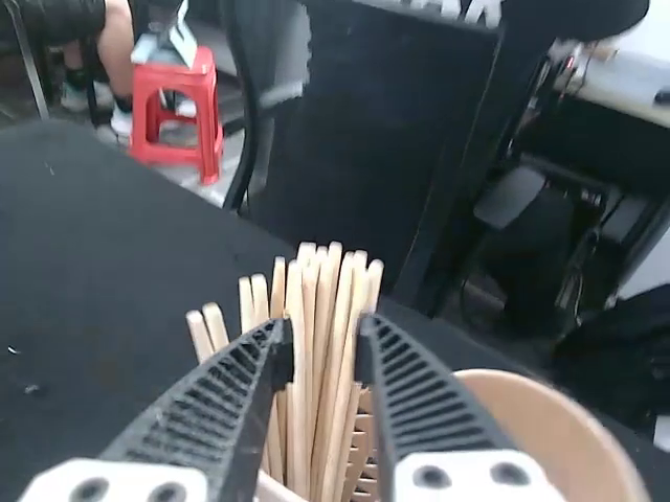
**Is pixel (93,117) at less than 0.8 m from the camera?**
no

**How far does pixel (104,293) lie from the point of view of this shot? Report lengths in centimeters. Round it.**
38

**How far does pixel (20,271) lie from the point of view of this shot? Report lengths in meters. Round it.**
0.38

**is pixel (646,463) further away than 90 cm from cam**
no

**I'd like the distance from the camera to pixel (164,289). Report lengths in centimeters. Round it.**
40

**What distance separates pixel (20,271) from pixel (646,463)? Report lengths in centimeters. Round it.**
51

